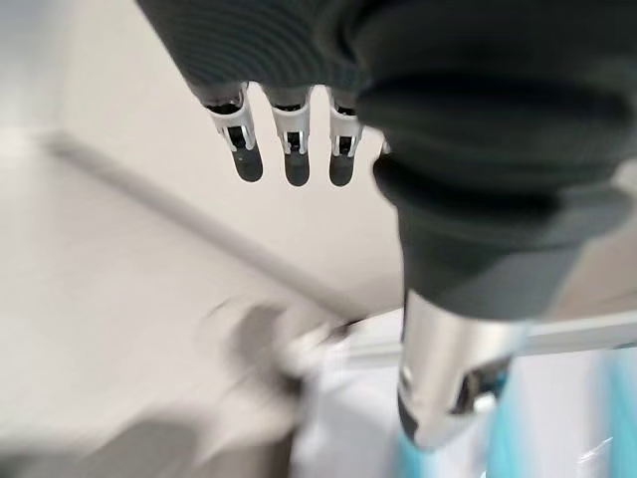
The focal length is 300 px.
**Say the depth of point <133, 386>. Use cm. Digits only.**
53.2

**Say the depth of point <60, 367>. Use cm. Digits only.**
48.9

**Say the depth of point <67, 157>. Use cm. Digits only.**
58.9

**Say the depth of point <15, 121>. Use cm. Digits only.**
55.9

